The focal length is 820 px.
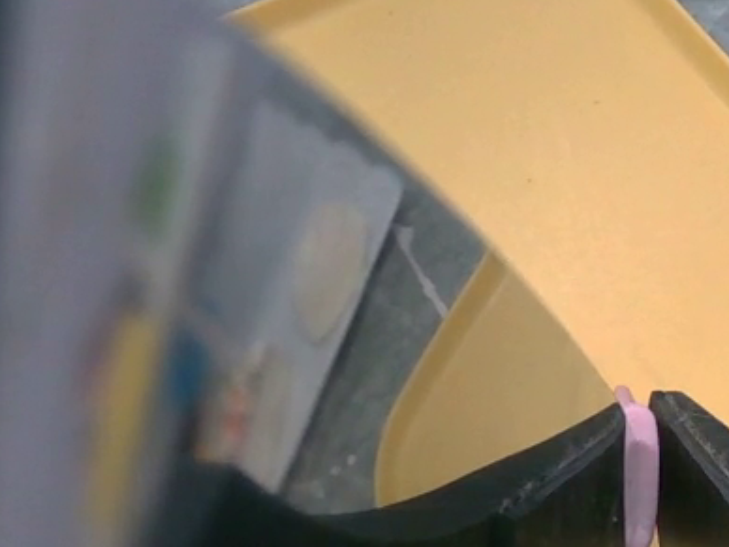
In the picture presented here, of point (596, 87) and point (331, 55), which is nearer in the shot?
point (596, 87)

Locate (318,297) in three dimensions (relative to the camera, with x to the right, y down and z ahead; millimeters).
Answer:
(-14, 8, 276)

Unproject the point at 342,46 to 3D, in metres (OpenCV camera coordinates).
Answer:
(-0.007, -0.087, 0.324)

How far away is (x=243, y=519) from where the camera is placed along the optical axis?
0.153ft

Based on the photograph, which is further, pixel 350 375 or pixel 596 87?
pixel 596 87

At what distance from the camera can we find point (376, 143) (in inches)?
11.63

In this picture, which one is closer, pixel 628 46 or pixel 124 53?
pixel 628 46

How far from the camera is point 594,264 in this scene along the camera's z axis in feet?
0.84

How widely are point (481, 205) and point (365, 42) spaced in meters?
0.09

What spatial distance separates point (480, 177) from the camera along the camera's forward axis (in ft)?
0.93

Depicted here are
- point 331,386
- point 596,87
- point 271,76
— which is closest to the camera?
point 331,386

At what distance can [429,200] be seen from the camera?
11.06 inches

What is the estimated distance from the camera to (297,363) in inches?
10.49

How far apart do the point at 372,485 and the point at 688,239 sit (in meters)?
0.13

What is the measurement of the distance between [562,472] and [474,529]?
0.100 ft

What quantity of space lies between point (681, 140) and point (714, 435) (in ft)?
0.63

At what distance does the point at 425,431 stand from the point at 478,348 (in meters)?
0.03

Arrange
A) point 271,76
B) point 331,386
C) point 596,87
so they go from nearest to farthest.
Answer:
point 331,386 → point 596,87 → point 271,76

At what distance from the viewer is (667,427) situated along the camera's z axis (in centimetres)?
11.2

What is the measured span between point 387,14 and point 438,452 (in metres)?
0.18

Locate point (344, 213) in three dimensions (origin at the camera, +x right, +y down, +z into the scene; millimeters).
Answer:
(-5, -20, 288)

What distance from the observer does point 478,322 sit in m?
0.26

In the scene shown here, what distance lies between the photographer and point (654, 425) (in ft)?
0.40
